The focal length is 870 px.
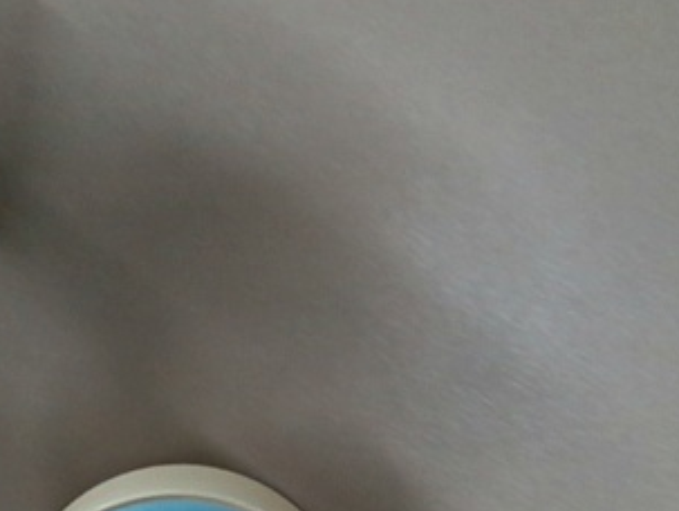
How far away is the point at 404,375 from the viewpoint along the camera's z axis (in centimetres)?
16.2

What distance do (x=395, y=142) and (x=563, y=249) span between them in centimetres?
3.6

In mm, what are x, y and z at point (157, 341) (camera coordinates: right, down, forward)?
(-34, 16, 158)

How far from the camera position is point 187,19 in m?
0.156

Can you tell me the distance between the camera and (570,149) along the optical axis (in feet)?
0.534

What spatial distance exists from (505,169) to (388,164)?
0.069ft

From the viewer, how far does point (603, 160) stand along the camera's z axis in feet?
0.536

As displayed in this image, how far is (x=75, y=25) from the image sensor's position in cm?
15.4

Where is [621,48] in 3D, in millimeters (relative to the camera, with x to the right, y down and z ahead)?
(49, -36, 163)

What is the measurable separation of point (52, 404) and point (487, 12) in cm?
10.7

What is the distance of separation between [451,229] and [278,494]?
58mm

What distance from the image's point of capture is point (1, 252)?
15.5 centimetres

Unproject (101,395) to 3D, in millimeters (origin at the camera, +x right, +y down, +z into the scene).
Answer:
(-45, 26, 158)

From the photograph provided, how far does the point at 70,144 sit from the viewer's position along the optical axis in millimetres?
155

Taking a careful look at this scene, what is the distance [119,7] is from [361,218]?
5.8cm

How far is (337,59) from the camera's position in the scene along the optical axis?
15.9cm

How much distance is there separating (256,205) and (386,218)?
2.4 cm

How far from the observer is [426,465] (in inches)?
6.41
